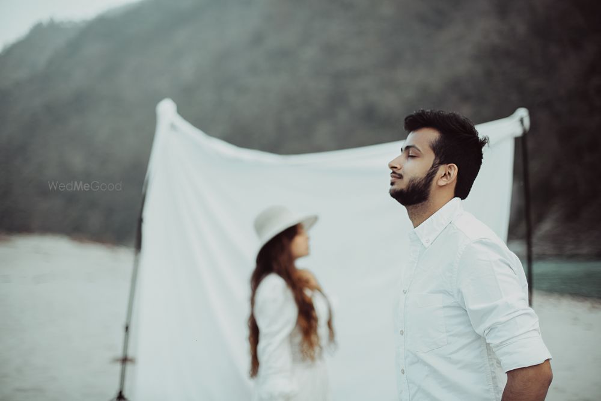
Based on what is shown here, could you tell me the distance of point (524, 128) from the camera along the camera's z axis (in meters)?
2.43

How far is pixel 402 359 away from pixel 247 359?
167cm

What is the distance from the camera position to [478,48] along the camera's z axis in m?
15.1

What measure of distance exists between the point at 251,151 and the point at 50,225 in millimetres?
12372

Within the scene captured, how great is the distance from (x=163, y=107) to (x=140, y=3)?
18.7m

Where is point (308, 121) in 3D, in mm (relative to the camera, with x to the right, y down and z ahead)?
(289, -2823, 15320)

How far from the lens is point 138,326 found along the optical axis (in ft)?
7.75

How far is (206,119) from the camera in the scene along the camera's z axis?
51.7ft

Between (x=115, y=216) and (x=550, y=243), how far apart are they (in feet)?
42.3

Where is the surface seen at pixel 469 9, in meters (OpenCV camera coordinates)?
(6.16, -6.96, 15.68)

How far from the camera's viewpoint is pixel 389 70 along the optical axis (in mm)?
15602

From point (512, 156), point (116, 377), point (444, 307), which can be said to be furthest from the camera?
point (116, 377)

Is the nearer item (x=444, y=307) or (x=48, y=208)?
(x=444, y=307)

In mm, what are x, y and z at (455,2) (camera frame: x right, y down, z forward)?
(5765, -7337, 15977)

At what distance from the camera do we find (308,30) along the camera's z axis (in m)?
17.2

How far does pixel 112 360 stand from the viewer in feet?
15.0

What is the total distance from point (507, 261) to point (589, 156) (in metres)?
15.1

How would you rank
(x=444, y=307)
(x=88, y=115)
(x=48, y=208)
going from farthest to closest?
(x=88, y=115) > (x=48, y=208) > (x=444, y=307)

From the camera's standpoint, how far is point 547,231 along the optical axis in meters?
12.1

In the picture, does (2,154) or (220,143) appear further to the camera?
(2,154)

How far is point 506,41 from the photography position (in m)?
14.8

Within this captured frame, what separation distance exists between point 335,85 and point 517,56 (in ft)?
20.3

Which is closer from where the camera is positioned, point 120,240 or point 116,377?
point 116,377
